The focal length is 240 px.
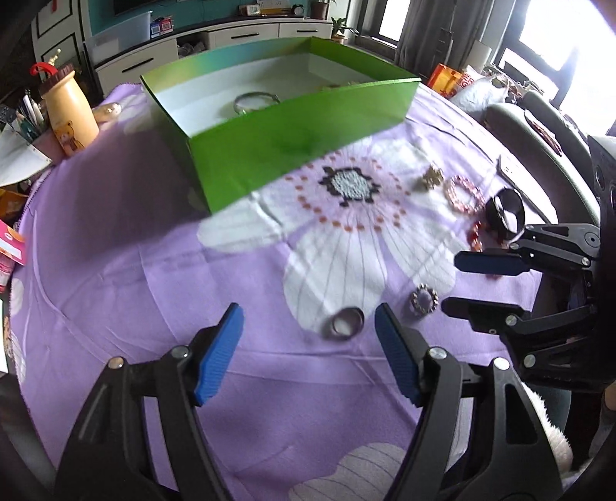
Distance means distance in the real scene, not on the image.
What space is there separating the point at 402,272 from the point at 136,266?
0.654 ft

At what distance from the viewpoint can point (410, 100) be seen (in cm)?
23.8

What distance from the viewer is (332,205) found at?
7.41 inches

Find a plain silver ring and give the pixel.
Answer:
(343,327)

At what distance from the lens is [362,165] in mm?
216

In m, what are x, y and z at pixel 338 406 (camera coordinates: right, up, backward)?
(0.018, -0.096, -0.115)

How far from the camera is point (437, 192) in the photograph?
8.48 inches

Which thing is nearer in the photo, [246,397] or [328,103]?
[246,397]

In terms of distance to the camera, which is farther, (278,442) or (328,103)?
(328,103)

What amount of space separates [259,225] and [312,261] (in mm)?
47

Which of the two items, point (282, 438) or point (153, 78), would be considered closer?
point (282, 438)

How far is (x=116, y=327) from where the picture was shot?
11.6cm

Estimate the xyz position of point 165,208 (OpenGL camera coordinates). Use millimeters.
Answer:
(-118, 30, -169)

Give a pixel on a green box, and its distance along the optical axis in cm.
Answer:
(288,151), 17.7 cm

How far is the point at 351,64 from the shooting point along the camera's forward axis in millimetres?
271

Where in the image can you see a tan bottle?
[69,115]

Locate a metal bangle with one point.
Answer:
(255, 101)

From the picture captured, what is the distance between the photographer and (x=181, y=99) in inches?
9.32

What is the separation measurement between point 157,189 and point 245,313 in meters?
0.14

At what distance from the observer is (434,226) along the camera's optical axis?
0.19 metres

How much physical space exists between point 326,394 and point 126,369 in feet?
0.35
